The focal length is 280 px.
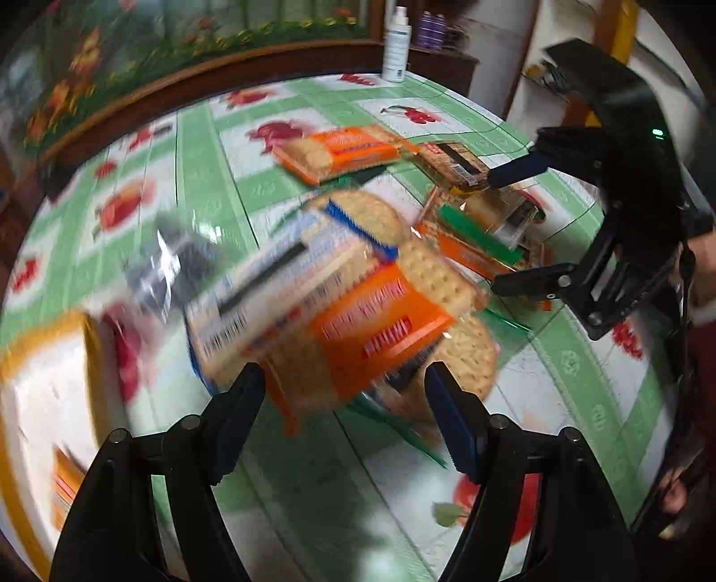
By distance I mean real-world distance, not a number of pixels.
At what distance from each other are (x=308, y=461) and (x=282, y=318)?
0.078m

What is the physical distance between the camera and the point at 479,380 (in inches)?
5.17

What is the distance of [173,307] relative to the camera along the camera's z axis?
156 millimetres

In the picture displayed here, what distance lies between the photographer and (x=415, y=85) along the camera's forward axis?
1.377 ft

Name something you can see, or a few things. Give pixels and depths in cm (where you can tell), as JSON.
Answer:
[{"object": "green-edged pack", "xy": [488, 224], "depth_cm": 17.5}, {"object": "blue-and-white pack", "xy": [278, 287], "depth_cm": 13.1}, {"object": "white bottle", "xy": [396, 45]}, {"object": "orange cracker pack", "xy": [381, 323], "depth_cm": 12.5}, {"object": "silver bag", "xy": [175, 269], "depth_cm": 15.2}, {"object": "yellow-rimmed tray", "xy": [90, 340]}]

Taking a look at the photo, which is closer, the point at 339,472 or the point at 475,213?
the point at 339,472

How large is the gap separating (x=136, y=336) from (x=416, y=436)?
0.193 m

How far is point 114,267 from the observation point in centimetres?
18.4

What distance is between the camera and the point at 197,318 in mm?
138

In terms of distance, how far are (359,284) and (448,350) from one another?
61mm

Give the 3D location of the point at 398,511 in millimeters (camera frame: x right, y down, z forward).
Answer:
(29, 117, 112)

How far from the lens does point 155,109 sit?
0.689 metres

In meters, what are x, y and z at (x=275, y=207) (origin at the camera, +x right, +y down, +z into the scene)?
(-0.057, -0.071, 0.216)

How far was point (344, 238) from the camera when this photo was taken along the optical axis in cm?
13.6

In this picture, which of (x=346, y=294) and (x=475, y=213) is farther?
(x=475, y=213)

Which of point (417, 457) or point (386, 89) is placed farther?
point (386, 89)

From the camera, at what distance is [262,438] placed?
131mm

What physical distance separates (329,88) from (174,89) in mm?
797
